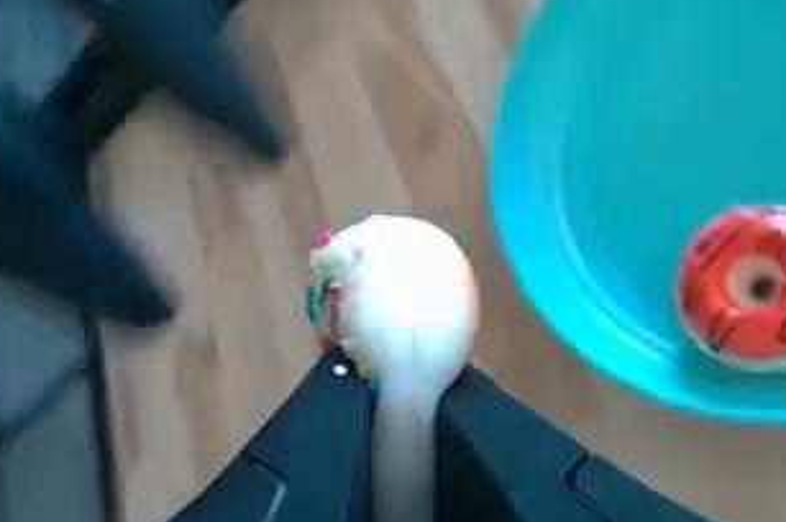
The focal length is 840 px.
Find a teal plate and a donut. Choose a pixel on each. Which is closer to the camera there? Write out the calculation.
Teal plate: pixel (697, 103), depth: about 29.1 cm
Donut: pixel (771, 272), depth: about 24.4 cm
Compare the depths: 24.4 < 29.1
Answer: donut
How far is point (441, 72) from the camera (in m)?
0.388
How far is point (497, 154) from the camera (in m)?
0.317
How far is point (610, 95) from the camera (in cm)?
31.3
